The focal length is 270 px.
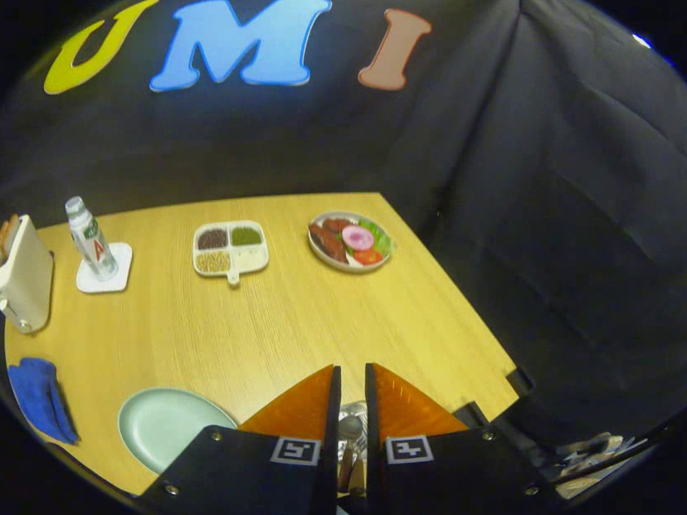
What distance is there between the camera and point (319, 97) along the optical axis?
21.36 inches

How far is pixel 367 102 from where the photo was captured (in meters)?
0.601

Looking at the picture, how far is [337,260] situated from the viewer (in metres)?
0.572

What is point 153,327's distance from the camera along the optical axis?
347 mm

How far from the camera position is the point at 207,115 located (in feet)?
1.514

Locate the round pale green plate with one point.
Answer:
[168,423]

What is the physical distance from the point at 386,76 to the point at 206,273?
69.4 centimetres

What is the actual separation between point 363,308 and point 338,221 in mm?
271

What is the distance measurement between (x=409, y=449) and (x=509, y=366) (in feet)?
1.939

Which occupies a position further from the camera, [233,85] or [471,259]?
[471,259]

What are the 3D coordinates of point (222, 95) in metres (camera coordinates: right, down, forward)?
(-0.273, -0.406, 0.435)

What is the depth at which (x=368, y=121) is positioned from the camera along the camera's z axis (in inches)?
25.84

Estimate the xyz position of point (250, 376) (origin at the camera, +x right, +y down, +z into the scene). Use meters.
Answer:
(-0.143, 0.205, 0.351)

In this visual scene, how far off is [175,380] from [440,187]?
1037 millimetres

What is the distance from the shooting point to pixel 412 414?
0.084 metres

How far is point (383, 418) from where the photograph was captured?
83 millimetres

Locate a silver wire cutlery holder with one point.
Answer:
(358, 409)

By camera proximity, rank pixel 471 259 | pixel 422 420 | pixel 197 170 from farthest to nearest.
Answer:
1. pixel 471 259
2. pixel 197 170
3. pixel 422 420
